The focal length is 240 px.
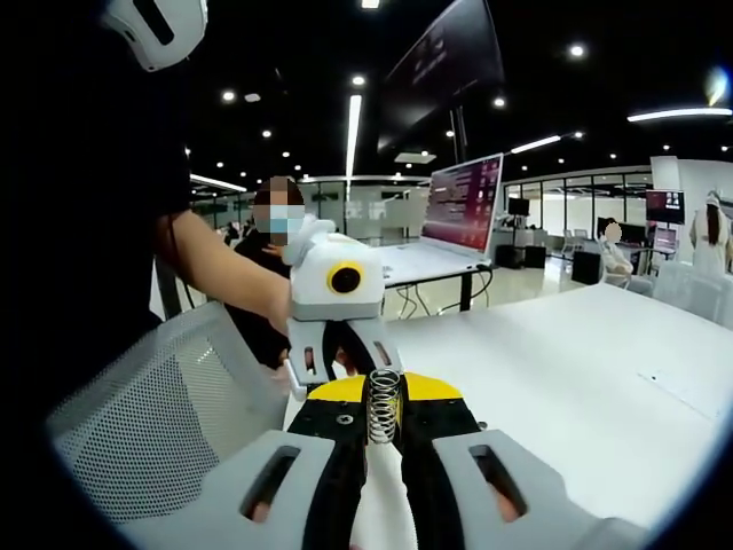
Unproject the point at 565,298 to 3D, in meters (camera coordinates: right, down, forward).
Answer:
(0.631, 0.095, 0.632)

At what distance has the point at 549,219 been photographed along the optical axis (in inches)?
188.76

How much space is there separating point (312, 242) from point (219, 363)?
0.188m

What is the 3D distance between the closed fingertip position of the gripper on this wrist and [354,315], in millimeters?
81

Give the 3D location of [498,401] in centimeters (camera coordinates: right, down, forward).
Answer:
(17.1, 18.5, 27.4)

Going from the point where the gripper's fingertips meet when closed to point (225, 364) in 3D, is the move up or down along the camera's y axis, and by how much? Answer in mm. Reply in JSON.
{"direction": "down", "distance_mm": 51}

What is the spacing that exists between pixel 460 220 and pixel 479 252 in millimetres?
119

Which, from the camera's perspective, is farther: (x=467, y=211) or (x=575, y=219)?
(x=575, y=219)

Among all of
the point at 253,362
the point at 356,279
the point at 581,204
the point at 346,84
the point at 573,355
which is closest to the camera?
the point at 356,279

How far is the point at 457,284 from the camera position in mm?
3557

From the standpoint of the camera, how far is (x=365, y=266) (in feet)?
0.591

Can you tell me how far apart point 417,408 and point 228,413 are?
0.773ft

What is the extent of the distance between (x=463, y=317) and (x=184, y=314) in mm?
574

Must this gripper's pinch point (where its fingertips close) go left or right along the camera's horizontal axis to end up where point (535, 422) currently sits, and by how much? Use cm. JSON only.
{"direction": "right", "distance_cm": 19.9}

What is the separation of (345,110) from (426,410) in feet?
12.894

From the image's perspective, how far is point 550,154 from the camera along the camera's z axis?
4116mm

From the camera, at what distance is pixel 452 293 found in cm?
315.9

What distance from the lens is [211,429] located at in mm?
159

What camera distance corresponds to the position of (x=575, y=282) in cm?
337.8

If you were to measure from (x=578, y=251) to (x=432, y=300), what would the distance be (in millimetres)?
3225

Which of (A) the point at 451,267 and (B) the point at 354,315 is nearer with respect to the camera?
(B) the point at 354,315

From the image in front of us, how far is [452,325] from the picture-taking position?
54.2cm

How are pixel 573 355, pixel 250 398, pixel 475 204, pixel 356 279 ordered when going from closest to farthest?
pixel 356 279 → pixel 250 398 → pixel 573 355 → pixel 475 204

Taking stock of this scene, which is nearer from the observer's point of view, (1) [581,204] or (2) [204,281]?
(2) [204,281]

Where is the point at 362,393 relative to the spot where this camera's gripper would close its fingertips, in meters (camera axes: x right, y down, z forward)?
(-0.010, -0.011, -0.034)

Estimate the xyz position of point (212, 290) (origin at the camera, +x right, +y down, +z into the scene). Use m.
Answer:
(-0.214, 0.027, 0.265)

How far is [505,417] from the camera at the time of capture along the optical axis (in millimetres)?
240
